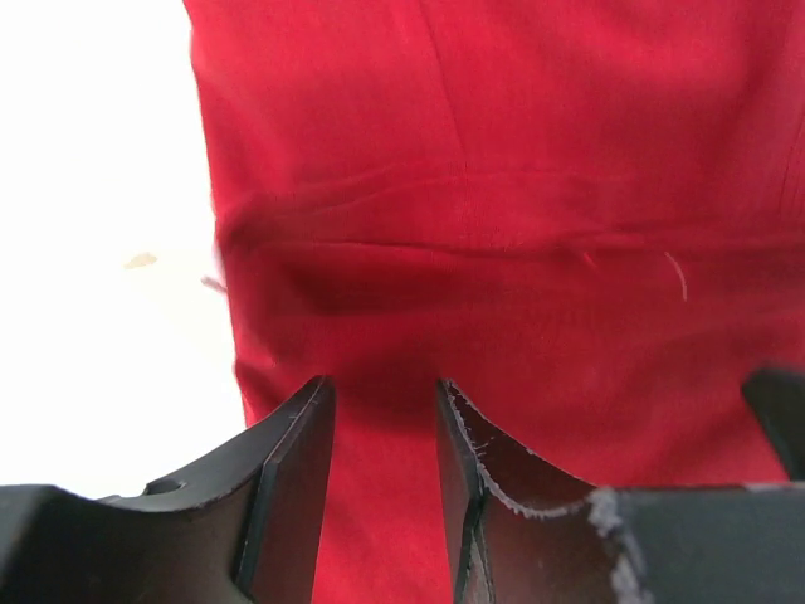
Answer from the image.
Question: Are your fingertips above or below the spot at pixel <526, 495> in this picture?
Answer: Above

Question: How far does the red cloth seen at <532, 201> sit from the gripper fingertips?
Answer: About 0.072 m

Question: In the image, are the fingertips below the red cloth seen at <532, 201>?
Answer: Yes

